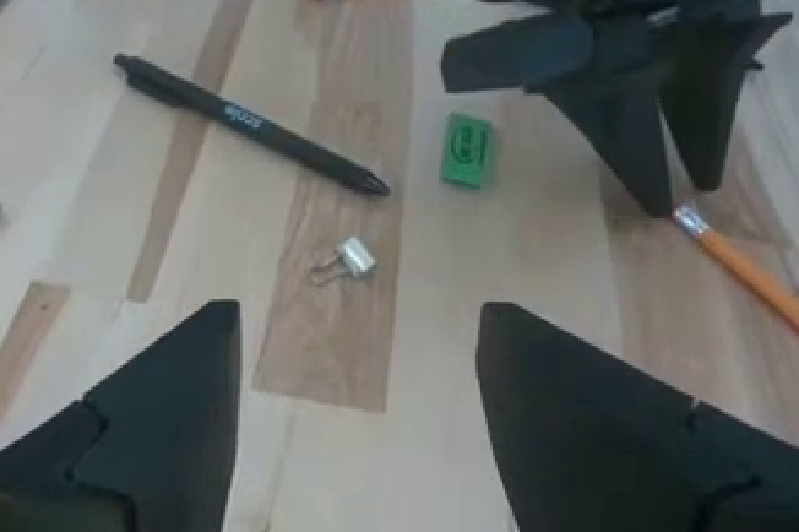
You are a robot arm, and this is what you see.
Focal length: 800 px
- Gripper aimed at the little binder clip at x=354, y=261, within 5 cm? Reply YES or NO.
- NO
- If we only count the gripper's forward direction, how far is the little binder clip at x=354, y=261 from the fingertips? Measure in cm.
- Roughly 18.5 cm
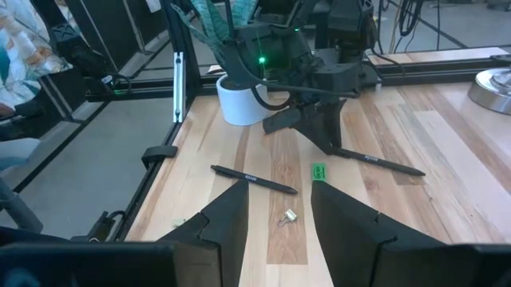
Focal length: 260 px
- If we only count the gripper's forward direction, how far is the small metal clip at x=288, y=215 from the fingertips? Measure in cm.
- Roughly 18.7 cm
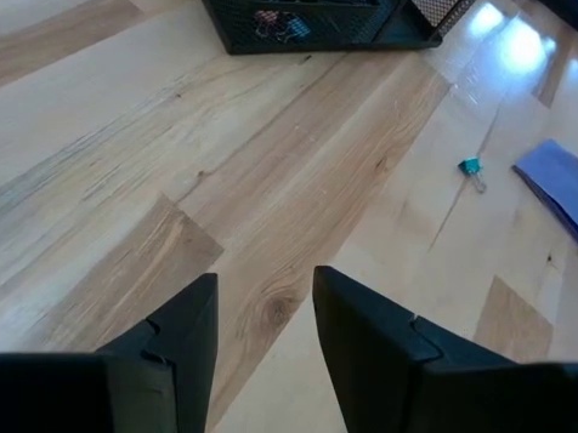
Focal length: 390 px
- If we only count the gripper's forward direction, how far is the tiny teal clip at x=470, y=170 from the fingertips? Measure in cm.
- Roughly 17.2 cm
